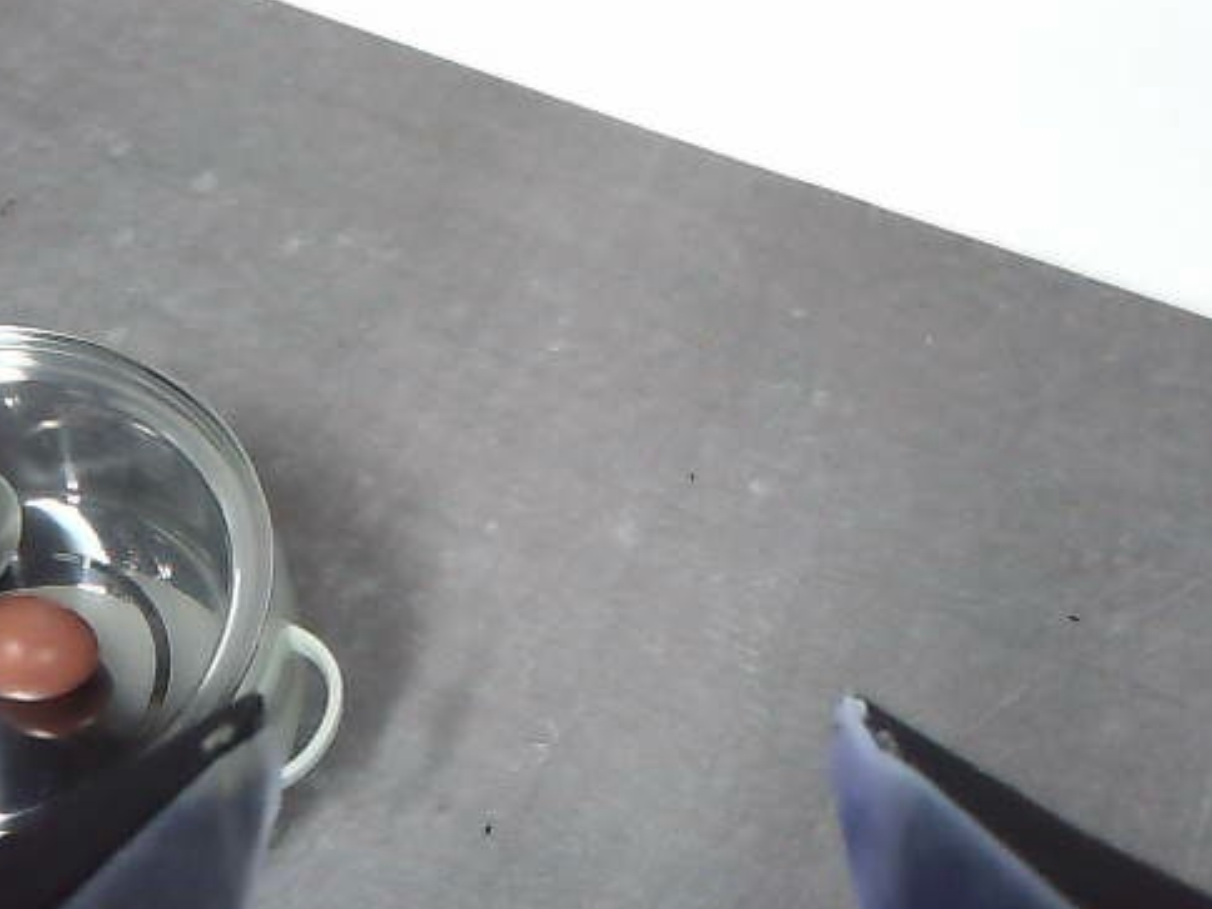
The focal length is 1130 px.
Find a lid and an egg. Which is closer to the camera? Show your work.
Lid: at (113, 497), depth: about 50.1 cm
Egg: at (23, 647), depth: about 43.9 cm
Depths: 43.9 < 50.1
Closer to the camera: egg
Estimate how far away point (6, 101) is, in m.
0.753
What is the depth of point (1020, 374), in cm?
71.8
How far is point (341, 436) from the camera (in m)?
0.635
